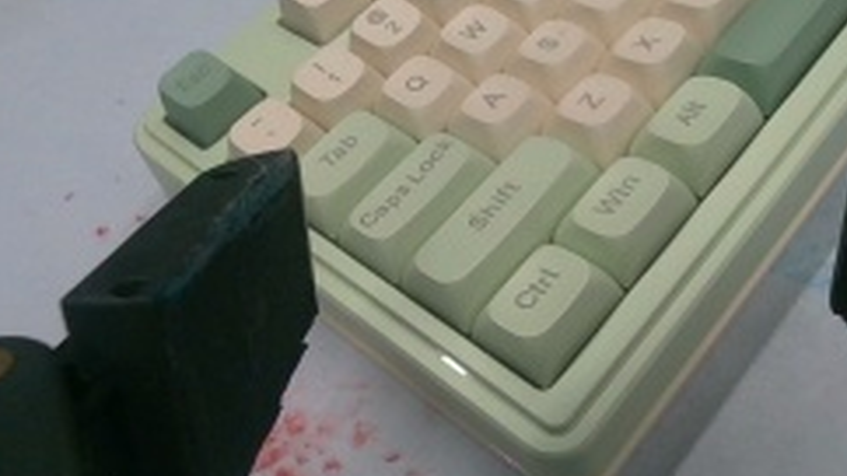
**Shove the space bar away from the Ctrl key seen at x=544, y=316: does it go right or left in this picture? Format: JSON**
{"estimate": "right"}

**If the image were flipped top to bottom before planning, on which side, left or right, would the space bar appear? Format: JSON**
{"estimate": "right"}

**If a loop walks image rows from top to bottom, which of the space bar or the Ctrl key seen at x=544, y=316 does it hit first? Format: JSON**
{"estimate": "the space bar"}

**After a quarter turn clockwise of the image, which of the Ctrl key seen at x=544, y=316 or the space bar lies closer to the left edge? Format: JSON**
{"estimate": "the Ctrl key"}

